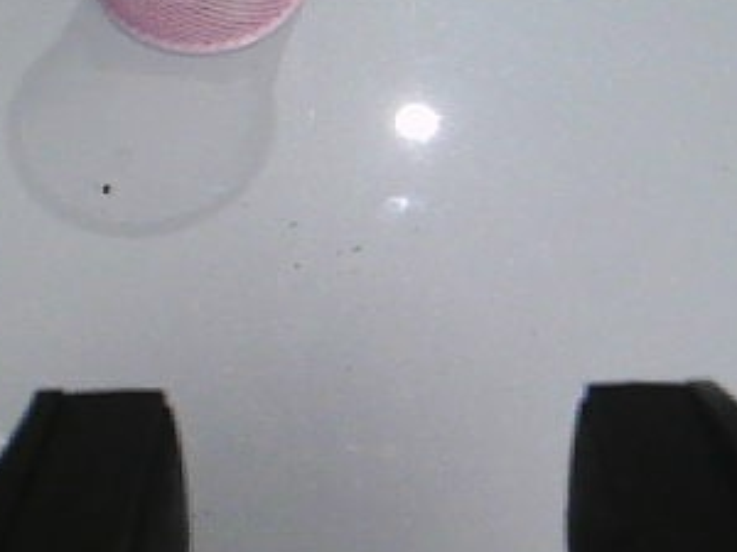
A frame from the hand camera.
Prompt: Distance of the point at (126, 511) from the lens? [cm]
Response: 9.7 cm

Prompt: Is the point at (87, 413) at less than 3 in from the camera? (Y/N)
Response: N

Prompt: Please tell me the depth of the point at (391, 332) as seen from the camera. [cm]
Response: 40.1 cm

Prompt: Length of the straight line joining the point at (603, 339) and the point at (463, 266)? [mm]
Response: 52 mm

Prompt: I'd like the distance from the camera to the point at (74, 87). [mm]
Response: 431 mm

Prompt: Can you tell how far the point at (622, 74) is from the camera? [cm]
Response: 45.0 cm

